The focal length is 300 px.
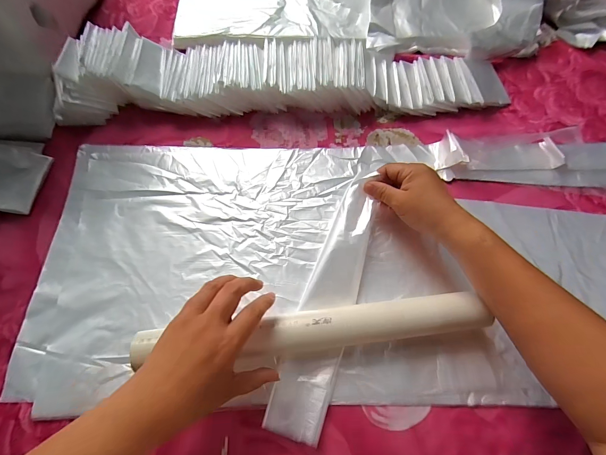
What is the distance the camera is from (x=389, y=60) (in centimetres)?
45.1

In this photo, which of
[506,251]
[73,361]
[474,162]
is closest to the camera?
[506,251]

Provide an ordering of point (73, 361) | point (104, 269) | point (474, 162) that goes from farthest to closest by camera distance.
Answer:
1. point (474, 162)
2. point (104, 269)
3. point (73, 361)

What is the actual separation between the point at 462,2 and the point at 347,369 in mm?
606

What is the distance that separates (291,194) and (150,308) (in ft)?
0.703

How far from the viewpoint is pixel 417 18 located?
49.2cm

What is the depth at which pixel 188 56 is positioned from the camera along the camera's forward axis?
421 millimetres

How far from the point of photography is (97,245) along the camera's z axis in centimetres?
35.4

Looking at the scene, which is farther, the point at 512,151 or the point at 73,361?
the point at 512,151

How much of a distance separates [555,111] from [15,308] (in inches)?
29.71

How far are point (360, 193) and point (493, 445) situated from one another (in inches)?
11.42

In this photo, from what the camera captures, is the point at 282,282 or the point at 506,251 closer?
the point at 506,251

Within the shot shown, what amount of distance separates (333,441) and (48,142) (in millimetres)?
512

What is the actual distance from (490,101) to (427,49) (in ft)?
0.435

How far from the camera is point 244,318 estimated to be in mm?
252

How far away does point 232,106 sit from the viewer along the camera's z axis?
16.58 inches

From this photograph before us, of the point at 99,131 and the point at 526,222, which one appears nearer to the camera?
the point at 526,222

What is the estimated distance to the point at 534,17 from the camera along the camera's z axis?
1.535ft

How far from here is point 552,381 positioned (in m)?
0.236

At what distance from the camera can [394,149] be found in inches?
16.23

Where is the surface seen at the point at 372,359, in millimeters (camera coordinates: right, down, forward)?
(74, 140, 315)

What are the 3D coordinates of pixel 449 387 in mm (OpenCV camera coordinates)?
(153, 166, 308)

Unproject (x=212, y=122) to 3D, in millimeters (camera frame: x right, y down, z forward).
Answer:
(-131, -153, 432)
